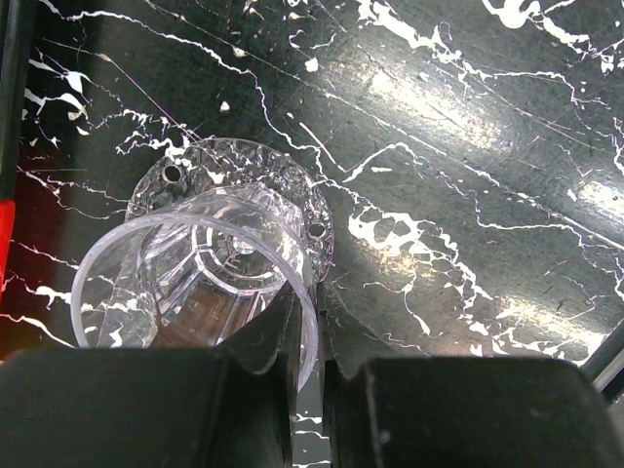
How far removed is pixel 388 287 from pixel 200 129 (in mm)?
143

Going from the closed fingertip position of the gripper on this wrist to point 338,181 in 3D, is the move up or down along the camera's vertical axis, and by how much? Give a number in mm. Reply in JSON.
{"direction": "up", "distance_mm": 50}

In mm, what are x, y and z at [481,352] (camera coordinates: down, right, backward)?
(79, 116, -260)

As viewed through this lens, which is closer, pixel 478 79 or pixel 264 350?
pixel 264 350

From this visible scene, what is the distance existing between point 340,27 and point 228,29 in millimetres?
54

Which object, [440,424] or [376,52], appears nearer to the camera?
[440,424]

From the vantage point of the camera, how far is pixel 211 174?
0.676 feet

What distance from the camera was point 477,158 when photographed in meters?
0.209

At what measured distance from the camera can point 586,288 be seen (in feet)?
0.802

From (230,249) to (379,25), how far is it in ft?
0.457

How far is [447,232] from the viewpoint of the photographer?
22.5cm

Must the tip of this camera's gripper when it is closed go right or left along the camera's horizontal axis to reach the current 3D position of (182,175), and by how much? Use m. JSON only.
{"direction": "left", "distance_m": 0.069}

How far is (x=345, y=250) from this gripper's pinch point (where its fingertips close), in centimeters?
8.2

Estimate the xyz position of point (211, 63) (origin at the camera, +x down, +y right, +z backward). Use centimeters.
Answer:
(-8.6, -5.1, -18.6)

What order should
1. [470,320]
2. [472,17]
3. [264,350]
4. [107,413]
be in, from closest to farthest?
[107,413]
[264,350]
[472,17]
[470,320]

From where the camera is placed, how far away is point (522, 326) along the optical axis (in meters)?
0.253

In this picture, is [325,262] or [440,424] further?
[325,262]

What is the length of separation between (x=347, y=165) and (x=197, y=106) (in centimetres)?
8.4

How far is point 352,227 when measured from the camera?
0.222 m

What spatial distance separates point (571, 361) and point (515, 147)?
20.5 cm

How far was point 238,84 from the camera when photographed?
0.190 meters

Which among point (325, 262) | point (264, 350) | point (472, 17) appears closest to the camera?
point (264, 350)

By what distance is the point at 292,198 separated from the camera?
213 mm

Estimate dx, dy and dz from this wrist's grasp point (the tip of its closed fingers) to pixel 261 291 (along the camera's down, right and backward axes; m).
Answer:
(0.011, -0.027, -0.067)

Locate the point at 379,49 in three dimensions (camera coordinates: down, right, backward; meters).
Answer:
(-0.093, 0.033, -0.187)

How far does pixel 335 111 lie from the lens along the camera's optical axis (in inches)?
7.77

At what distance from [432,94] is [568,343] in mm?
199
